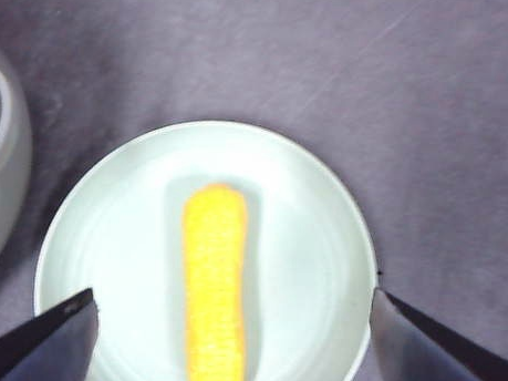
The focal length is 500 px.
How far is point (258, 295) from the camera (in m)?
0.314
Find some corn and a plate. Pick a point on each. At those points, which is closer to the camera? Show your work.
Corn: pixel (215, 212), depth ≈ 29.1 cm
Plate: pixel (113, 238), depth ≈ 32.3 cm
Depths: 29.1 < 32.3
Closer to the camera: corn
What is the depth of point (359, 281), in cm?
30.2
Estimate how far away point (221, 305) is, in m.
0.278
